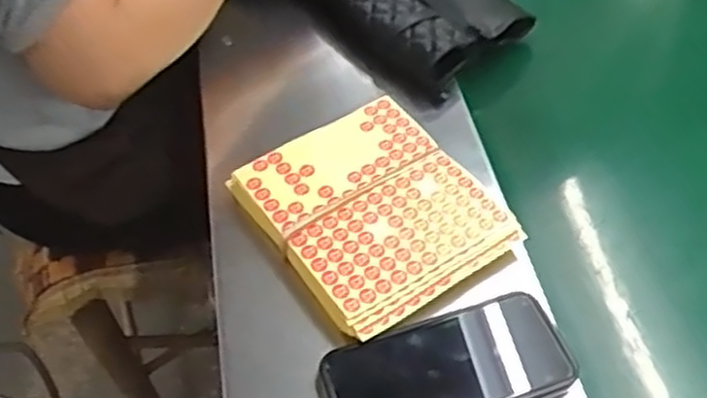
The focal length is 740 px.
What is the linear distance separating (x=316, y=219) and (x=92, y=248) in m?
0.395

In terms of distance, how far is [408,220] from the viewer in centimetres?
57.3

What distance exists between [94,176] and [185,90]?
15.3cm

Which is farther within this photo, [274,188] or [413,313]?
[274,188]

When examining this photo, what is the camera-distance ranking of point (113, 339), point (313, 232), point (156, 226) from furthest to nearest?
point (113, 339) → point (156, 226) → point (313, 232)

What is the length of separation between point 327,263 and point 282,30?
0.314 m

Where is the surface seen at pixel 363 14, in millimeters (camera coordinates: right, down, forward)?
(10, -181, 724)

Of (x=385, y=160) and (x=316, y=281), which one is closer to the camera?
(x=316, y=281)

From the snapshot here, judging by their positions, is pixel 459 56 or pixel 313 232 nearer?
pixel 313 232

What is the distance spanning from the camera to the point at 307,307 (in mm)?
555

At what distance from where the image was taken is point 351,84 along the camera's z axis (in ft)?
3.141

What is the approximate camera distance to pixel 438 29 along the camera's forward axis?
0.699 meters

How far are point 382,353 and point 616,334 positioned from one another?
18.5cm

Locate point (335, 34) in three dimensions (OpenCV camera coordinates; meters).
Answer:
(-0.018, -0.167, 0.751)

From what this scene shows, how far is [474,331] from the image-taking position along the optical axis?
20.54 inches

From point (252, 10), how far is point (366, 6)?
0.115 metres

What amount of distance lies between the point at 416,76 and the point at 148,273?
1.338 ft

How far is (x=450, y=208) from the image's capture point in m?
0.583

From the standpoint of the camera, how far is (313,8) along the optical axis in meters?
0.746

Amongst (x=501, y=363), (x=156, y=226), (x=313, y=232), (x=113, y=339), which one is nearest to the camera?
(x=501, y=363)

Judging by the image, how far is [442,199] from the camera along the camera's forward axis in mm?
588

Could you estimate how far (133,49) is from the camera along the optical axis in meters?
0.674

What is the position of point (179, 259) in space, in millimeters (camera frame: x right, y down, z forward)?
(-203, 71, 864)
